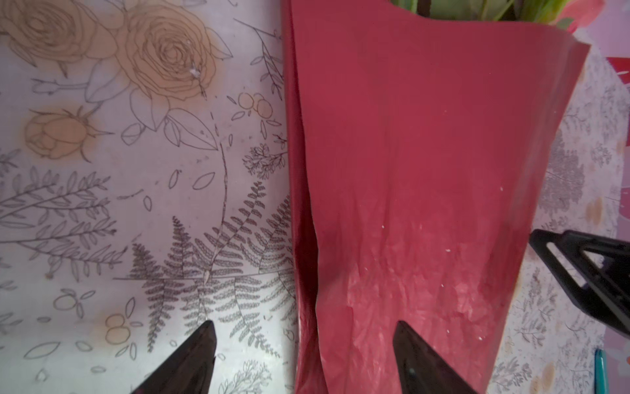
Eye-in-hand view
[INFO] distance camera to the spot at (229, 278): 12 centimeters
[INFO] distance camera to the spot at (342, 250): 14 centimeters
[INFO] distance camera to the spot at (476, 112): 15 centimeters
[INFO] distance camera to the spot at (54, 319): 9 centimeters
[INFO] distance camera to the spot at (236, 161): 12 centimeters
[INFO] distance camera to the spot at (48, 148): 9 centimeters
